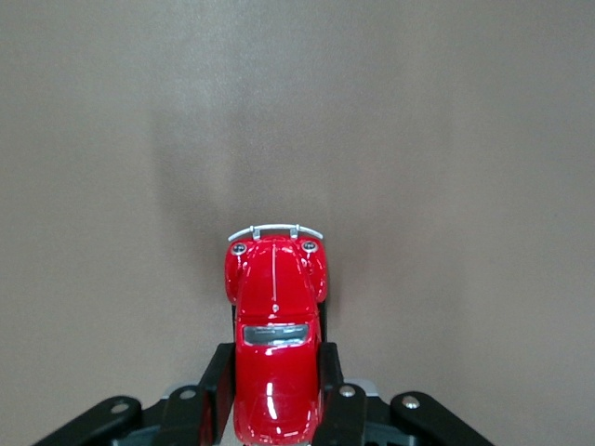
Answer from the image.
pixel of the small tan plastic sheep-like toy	not found
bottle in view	false
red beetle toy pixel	(x=277, y=334)
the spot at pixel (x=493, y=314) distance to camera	173 mm
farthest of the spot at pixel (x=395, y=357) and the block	no block visible
